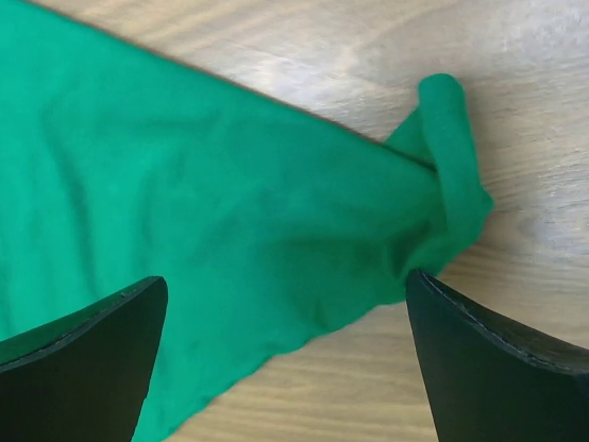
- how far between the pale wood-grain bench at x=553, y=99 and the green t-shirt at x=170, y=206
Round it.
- 17 cm
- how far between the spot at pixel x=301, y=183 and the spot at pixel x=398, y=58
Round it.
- 6 cm
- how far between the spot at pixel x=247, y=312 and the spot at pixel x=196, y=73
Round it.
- 11 cm
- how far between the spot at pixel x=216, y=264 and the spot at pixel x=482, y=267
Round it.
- 12 cm
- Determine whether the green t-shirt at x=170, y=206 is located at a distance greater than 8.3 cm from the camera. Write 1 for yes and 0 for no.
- 1
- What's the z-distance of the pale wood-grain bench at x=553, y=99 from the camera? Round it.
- 14 cm
